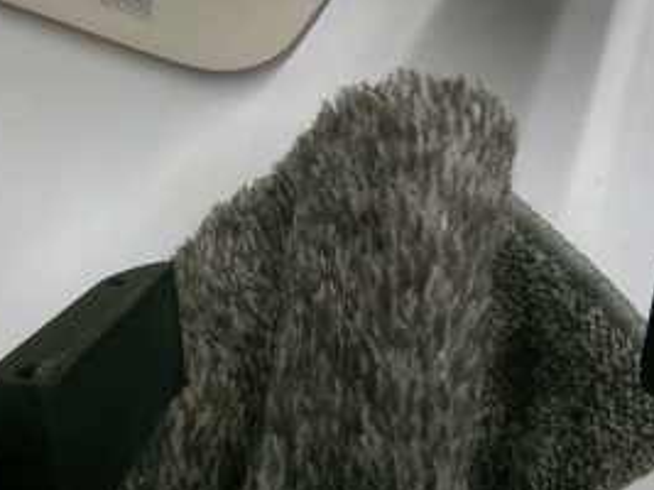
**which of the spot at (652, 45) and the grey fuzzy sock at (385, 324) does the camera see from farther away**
the spot at (652, 45)

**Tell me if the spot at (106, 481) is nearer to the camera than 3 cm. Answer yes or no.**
no

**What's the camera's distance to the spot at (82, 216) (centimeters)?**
roughly 17.4 cm

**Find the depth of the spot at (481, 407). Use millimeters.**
roughly 122 mm

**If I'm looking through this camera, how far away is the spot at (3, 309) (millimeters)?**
roughly 159 mm

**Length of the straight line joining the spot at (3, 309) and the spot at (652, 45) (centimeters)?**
roughly 26.6 cm

